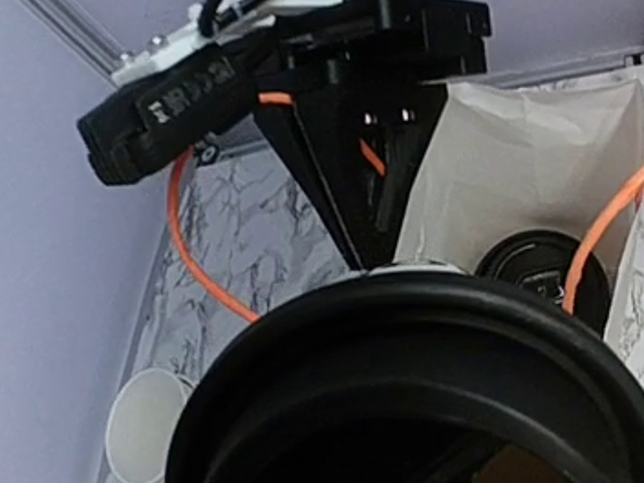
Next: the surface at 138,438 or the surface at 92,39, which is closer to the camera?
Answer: the surface at 138,438
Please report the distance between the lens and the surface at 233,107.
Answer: approximately 185 mm
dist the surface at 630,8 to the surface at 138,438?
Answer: approximately 633 mm
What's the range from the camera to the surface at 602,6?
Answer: approximately 586 mm
